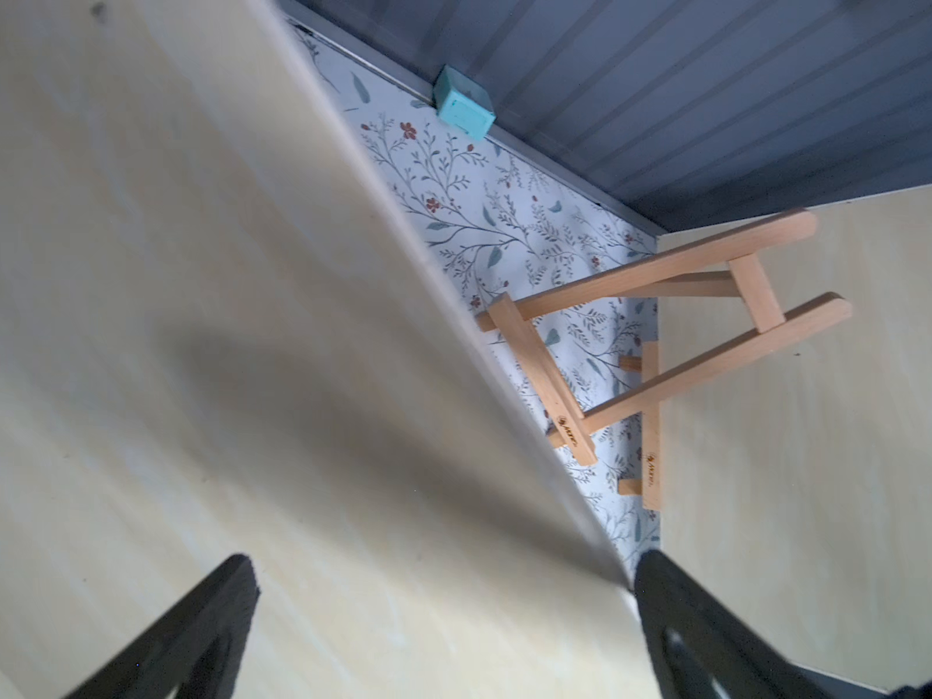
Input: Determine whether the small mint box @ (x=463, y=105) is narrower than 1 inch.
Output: No.
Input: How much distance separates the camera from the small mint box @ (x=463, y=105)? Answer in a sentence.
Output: Relative to the camera, the small mint box @ (x=463, y=105) sits at a depth of 41.9 centimeters.
